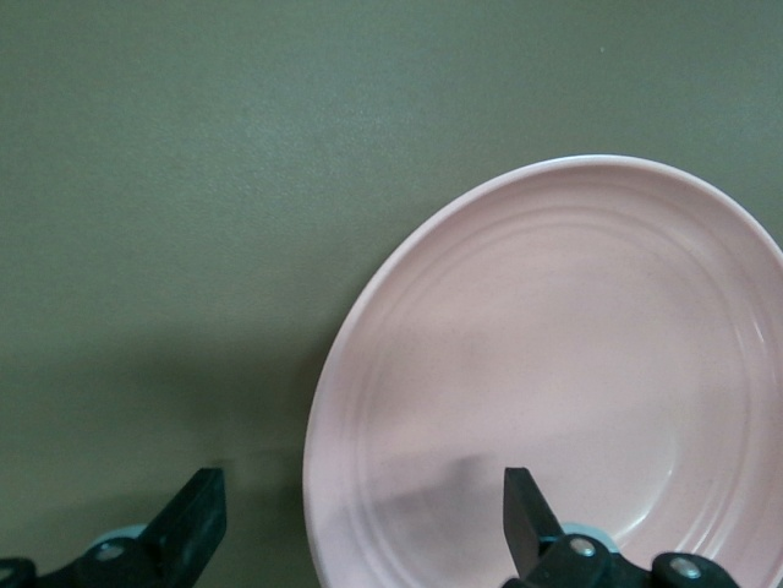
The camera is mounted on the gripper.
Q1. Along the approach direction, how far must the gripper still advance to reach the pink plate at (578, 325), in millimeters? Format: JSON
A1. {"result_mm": 18}

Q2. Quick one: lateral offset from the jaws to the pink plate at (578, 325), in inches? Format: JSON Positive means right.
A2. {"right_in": 3}

